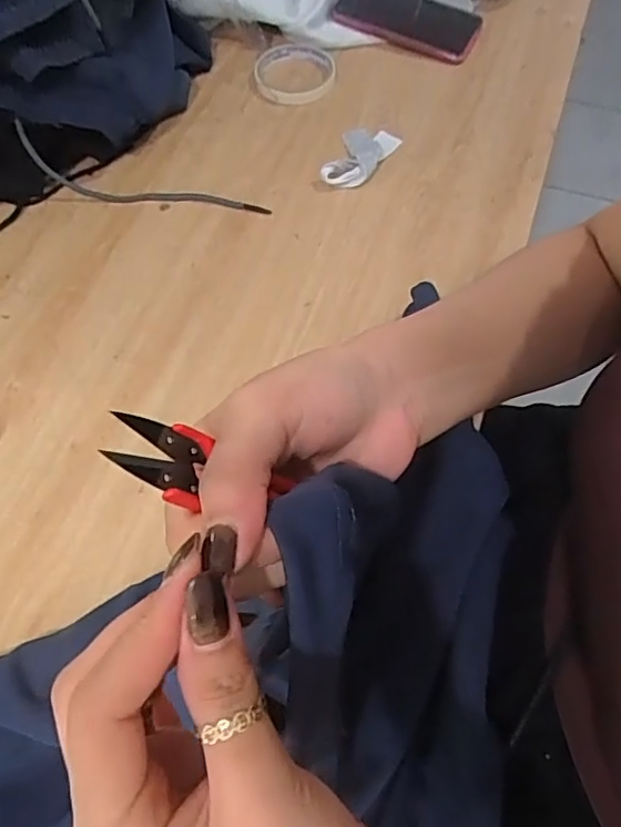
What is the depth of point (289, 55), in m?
0.67
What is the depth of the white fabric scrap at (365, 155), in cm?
61.6
